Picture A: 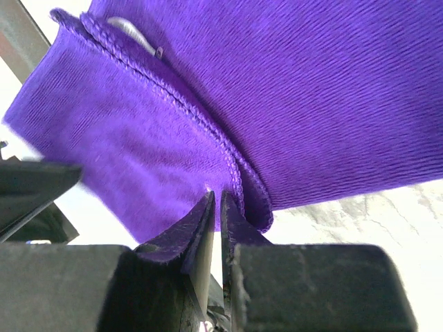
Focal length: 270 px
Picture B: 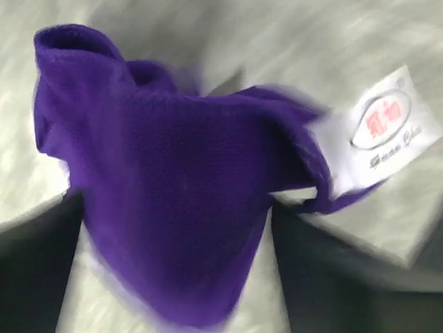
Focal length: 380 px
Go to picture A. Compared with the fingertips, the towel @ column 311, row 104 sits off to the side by 1.5 inches right.
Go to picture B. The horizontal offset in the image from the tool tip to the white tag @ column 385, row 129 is 5.6 inches right.
